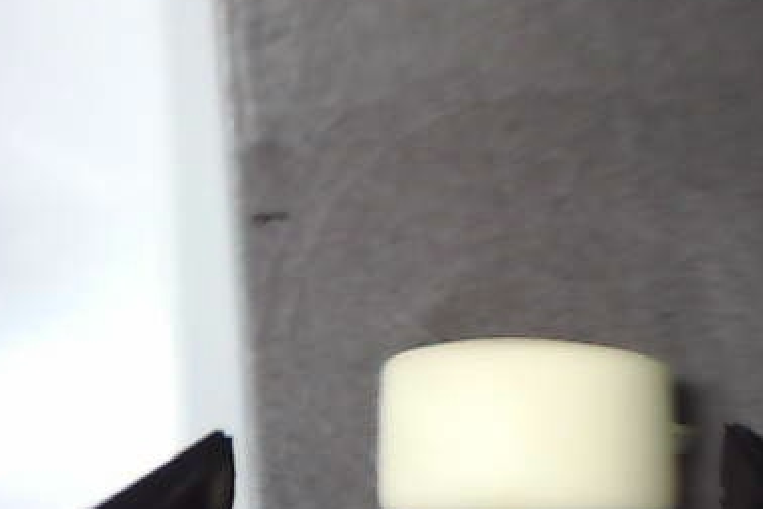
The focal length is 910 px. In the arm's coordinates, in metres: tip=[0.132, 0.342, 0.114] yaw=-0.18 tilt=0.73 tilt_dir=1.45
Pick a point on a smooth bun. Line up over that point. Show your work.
Smooth bun: at (525, 431)
Where the gripper would land: (491, 492)
Error right in the image ~ 0.007 m
Error up in the image ~ 0.011 m
Image right, in the arm's axes = (cos(yaw), sin(yaw)) = (cos(-0.18), sin(-0.18)) = (0.984, -0.179)
Image up, in the arm's axes = (-sin(yaw), cos(yaw)) = (0.179, 0.984)
Move = error right * image right + error up * image up = 0.007 * (0.984, -0.179) + 0.011 * (0.179, 0.984) = (0.009, 0.010) m
Goal = tip + move = (0.132, 0.342) + (0.009, 0.010) = (0.141, 0.352) m
Distance to move = sqrt(0.009**2 + 0.010**2) = 0.013 m
Lined up to begin with (within 0.02 m)? 0.013 < 0.02, so yes
